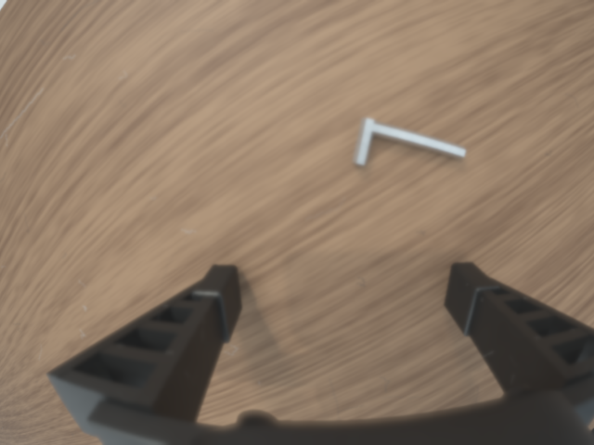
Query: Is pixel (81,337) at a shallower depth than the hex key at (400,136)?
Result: No
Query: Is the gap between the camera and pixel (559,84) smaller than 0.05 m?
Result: No
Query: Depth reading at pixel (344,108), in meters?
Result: Roughly 0.083 m from the viewpoint.
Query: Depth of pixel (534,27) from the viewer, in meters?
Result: It's about 0.069 m away.
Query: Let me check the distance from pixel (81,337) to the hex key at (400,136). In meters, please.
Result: About 0.156 m, straight-line.
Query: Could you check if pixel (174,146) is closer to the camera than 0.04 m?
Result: No
